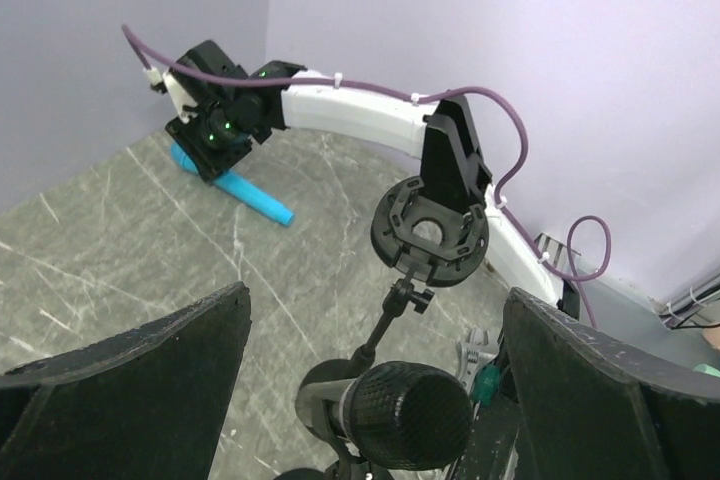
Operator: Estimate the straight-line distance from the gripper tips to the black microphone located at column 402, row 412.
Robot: 47 millimeters.
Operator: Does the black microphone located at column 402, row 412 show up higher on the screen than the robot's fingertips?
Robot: No.
